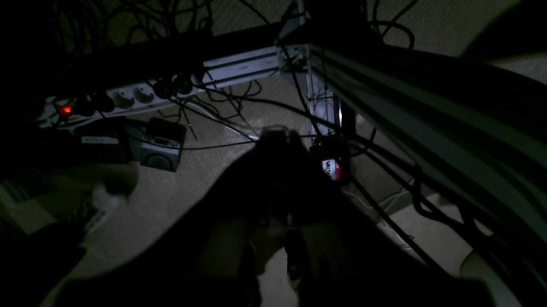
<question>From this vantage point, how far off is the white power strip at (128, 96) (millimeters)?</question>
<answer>473</answer>
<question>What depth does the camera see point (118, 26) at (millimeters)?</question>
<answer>476</answer>
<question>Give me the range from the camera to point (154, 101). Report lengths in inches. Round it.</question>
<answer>19</answer>
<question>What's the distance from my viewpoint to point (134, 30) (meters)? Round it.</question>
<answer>0.48</answer>
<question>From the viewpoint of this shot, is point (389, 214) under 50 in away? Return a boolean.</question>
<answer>true</answer>
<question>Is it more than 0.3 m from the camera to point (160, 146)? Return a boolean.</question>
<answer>true</answer>
